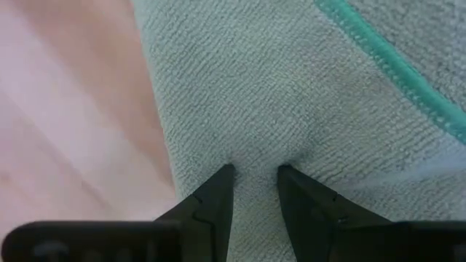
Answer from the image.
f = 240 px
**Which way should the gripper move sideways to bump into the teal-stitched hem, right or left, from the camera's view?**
Right.

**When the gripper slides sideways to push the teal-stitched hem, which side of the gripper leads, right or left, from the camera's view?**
Right.

